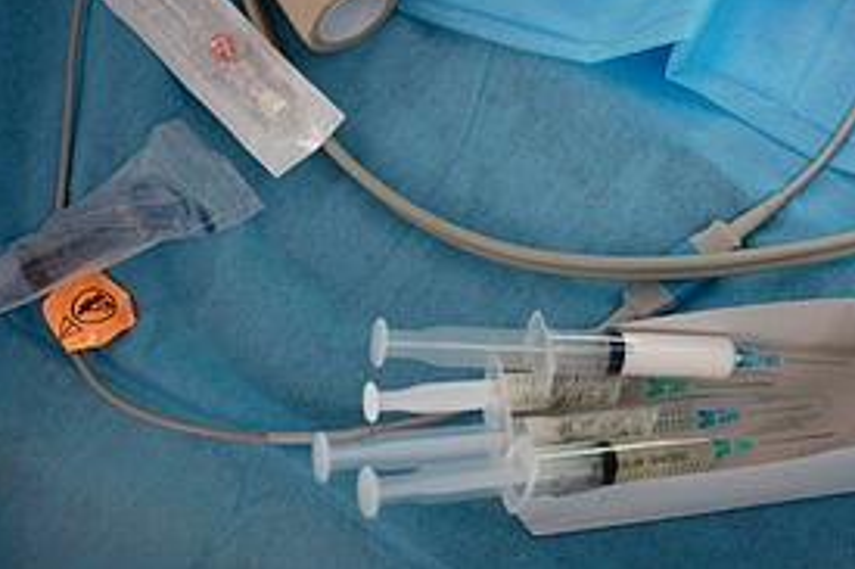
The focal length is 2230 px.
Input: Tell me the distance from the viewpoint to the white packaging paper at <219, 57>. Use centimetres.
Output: 87.1 centimetres.
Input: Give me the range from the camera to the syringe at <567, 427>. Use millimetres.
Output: 765 millimetres.
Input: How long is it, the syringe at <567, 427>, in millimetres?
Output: 178 millimetres.
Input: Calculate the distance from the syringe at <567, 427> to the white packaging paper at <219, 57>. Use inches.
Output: 8.5 inches.
